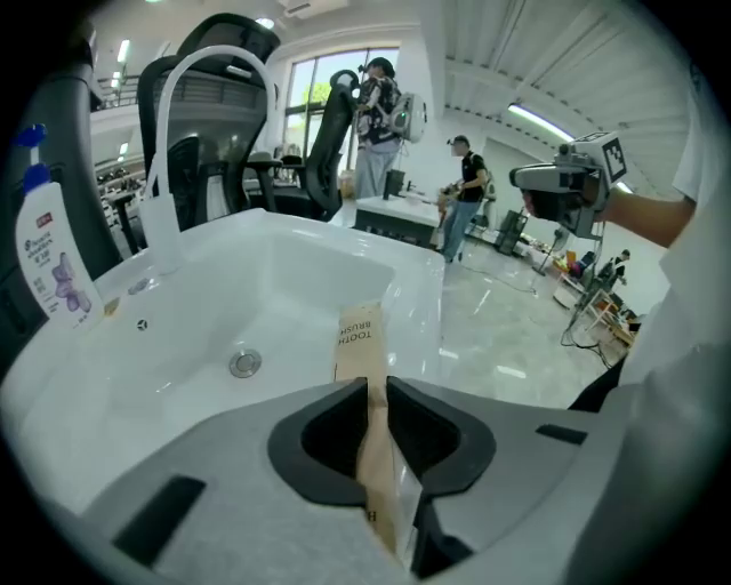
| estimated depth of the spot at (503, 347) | 120.3 centimetres. |
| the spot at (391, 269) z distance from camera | 26.1 centimetres. |
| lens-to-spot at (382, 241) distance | 31.1 centimetres. |
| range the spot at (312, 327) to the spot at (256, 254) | 18.9 centimetres. |
